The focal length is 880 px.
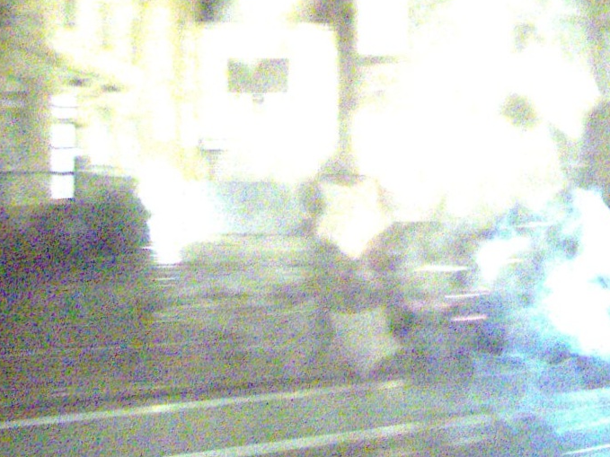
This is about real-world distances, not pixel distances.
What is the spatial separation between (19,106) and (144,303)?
10.9 m

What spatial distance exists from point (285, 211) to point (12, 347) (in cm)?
2634

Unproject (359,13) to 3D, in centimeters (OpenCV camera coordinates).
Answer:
(145, -530, 2255)

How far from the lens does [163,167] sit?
35735mm

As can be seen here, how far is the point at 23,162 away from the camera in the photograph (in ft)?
62.1

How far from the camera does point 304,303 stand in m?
12.0

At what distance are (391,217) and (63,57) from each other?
411 inches

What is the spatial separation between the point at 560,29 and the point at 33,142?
13688 millimetres

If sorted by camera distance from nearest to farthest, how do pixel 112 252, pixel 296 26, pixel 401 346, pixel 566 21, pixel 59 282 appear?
pixel 401 346, pixel 59 282, pixel 112 252, pixel 566 21, pixel 296 26

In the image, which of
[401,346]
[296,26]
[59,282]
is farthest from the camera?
[296,26]

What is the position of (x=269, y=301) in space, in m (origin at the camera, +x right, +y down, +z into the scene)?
(-0.44, 0.95, 12.30)

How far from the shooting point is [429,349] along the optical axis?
944 centimetres

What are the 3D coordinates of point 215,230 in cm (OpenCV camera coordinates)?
(-341, 4, 3594)

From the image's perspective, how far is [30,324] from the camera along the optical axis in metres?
10.5

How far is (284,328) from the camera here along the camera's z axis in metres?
10.5

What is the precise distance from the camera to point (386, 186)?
17919 millimetres

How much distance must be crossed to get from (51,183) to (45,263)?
662cm

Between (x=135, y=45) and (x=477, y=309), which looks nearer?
(x=477, y=309)

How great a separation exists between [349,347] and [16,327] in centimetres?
377

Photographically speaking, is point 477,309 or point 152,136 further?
point 152,136

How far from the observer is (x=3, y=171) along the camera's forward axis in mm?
19461

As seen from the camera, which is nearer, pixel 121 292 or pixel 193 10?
pixel 121 292

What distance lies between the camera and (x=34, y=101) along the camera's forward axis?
70.9 ft
